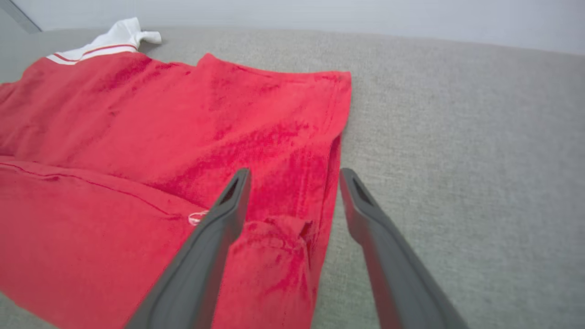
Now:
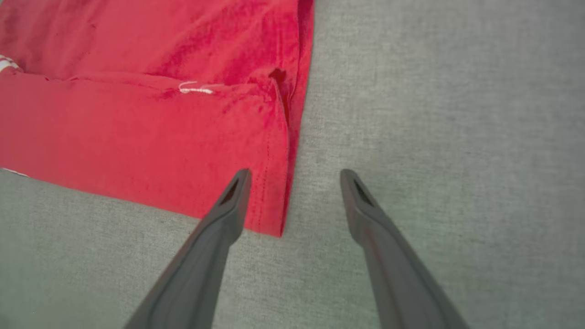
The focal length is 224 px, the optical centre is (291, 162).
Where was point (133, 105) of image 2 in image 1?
[128, 213]
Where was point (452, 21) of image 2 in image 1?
[476, 186]
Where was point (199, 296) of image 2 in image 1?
on the gripper
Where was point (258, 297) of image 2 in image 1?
out of view
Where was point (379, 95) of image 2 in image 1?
hidden
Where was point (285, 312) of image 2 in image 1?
out of view
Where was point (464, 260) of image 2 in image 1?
out of view
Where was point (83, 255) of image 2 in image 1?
out of view
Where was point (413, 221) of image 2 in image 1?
out of view
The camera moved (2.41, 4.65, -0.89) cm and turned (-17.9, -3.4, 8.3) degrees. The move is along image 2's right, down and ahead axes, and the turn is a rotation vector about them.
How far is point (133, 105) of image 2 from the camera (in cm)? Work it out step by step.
Match in image 1: (128, 213)
Lens distortion: small
Without the rotation = (128, 213) rotated by (17.9, 3.4, -8.3) degrees = (156, 162)
Parallax in y = 162 - 105 = 57 px
Pixels from centre = 162 - 162 = 0 px
Depth = (focal length × move down - pixels from centre × move ahead) / parallax = (224 × 4.65 - 0 × (-0.89)) / 57 = (1041.6 - 0) / 57 = 1041.6 / 57 = 18.3 cm
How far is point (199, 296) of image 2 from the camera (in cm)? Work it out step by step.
Match in image 1: it moves with the camera, so can't triangulate
Estimated depth ≈ 5.8 cm
